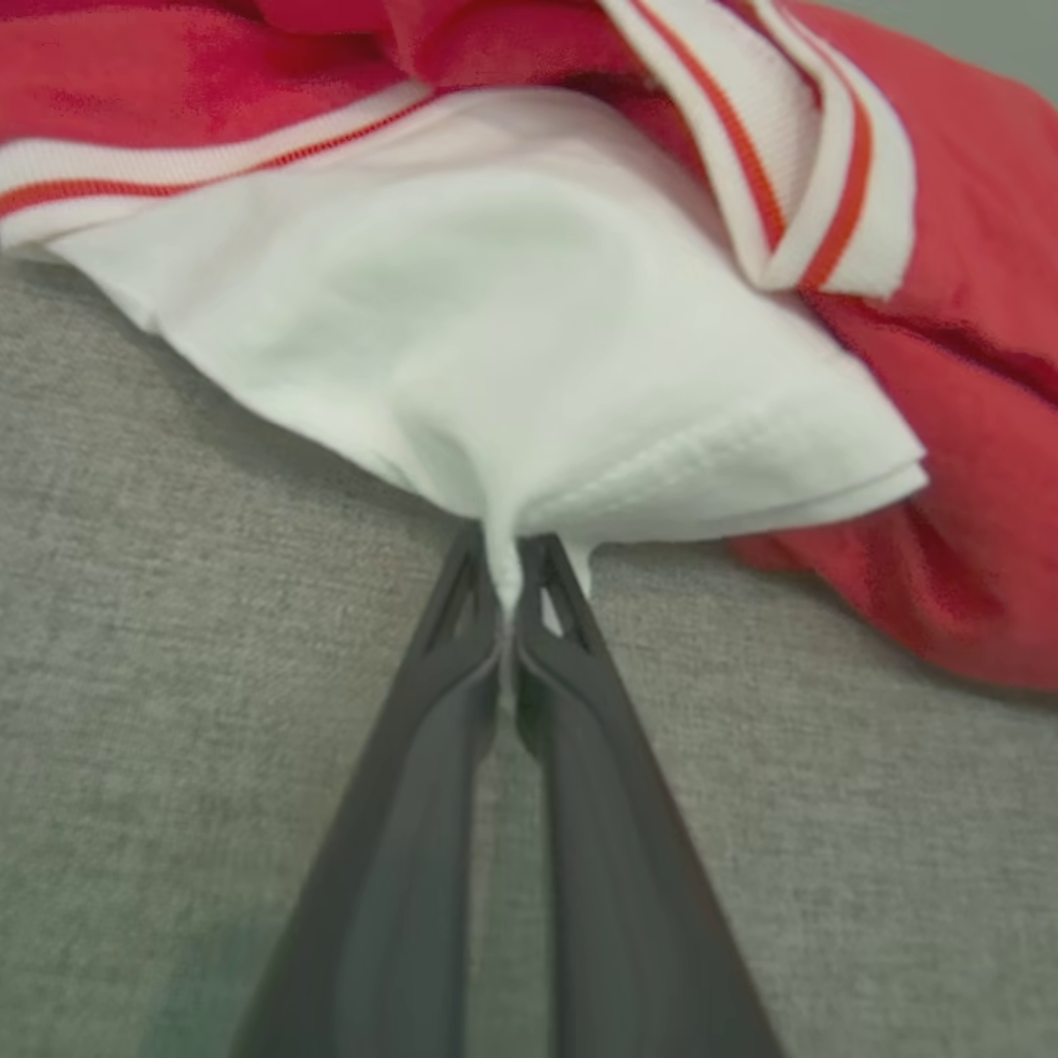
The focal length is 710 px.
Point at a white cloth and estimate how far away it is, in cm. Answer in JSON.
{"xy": [515, 369], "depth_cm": 9.1}
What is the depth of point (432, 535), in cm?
10.8
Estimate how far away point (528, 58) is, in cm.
10.9
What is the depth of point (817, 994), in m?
0.093
